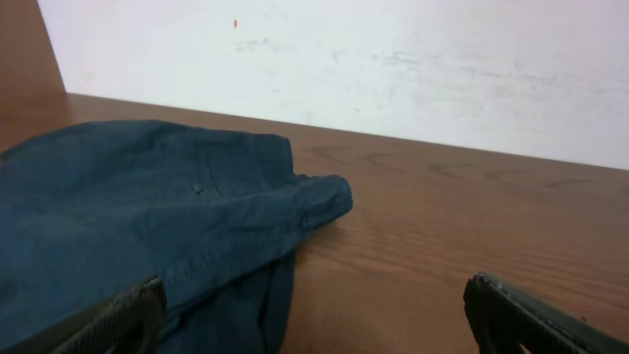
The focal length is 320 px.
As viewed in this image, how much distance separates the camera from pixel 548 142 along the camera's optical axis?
59.0cm

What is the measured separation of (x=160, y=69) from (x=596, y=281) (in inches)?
28.27

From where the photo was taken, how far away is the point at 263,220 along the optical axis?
0.783 ft

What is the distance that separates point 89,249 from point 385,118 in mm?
511

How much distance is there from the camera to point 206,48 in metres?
0.565

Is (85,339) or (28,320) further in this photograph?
(28,320)

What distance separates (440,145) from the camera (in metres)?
0.606

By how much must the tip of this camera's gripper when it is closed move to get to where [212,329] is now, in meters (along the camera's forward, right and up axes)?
(0.112, -0.067, -0.065)

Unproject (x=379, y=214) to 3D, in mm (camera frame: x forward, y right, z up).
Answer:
(405, 79, -47)

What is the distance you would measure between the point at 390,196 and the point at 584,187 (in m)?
0.354

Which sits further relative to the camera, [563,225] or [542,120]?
[542,120]

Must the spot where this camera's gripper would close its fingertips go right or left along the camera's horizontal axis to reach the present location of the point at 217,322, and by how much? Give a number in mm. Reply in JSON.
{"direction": "left", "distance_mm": 65}

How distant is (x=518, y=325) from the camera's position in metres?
0.072

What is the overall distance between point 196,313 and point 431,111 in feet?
1.690

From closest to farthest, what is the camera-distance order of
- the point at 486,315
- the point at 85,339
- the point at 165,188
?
the point at 85,339 → the point at 486,315 → the point at 165,188

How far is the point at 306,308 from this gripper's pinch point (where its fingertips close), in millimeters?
202

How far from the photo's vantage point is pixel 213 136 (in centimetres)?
36.1

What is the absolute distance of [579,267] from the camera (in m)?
0.360

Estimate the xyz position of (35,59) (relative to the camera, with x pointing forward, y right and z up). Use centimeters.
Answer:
(57.4, -51.1, 21.5)

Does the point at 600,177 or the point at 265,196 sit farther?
the point at 600,177

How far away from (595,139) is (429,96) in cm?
31.7

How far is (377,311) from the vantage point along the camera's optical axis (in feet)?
0.937

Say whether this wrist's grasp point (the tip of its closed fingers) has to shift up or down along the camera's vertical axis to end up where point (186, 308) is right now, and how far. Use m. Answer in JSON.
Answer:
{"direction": "down", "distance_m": 0.051}

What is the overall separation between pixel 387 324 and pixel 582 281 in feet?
0.778

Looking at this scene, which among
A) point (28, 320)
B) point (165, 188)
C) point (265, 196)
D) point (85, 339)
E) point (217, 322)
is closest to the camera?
point (85, 339)

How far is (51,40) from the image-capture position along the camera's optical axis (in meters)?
0.584

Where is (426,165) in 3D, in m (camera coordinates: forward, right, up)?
(0.530, 0.181, 0.020)
